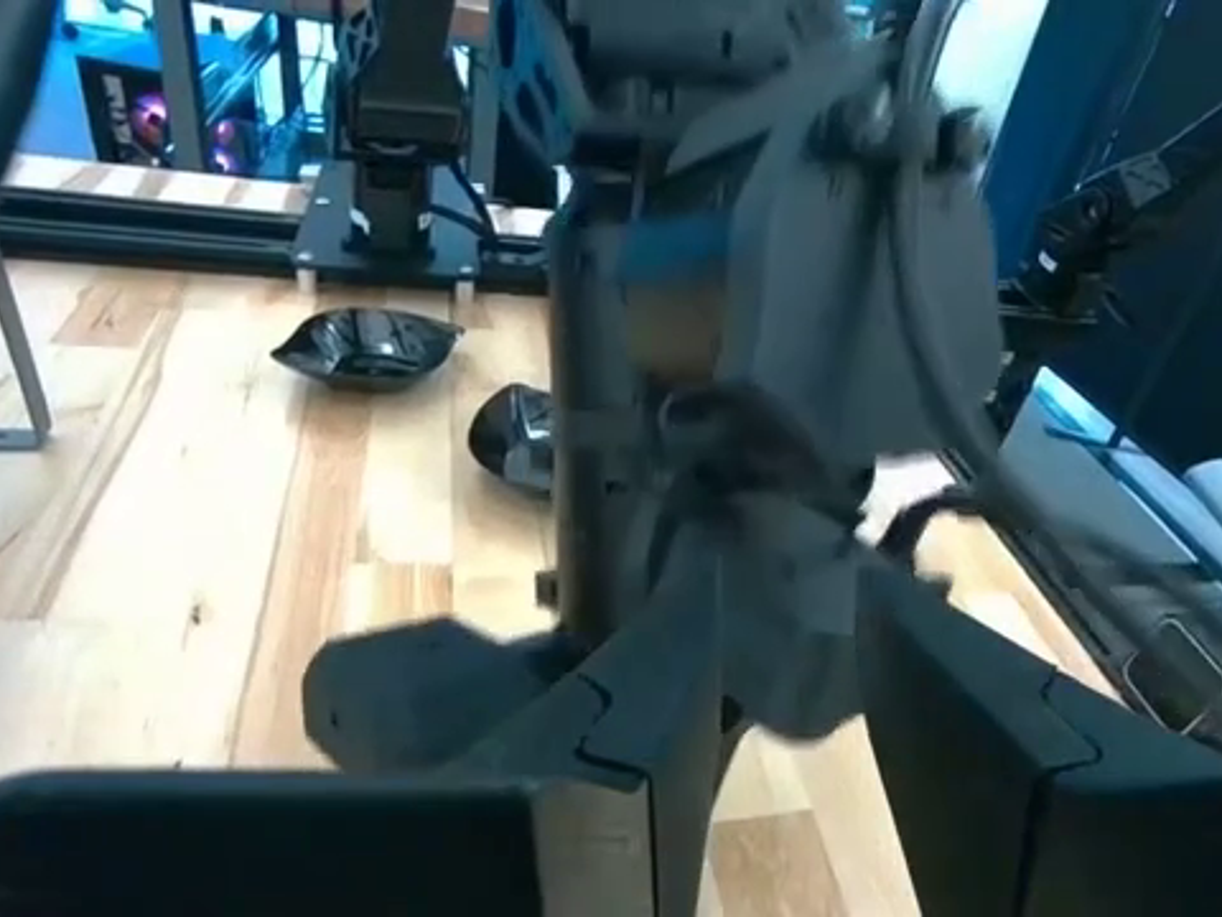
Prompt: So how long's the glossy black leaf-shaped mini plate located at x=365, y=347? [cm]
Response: Looks like 9.6 cm.

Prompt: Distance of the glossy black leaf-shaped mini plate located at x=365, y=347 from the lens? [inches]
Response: About 18.8 in from the camera.

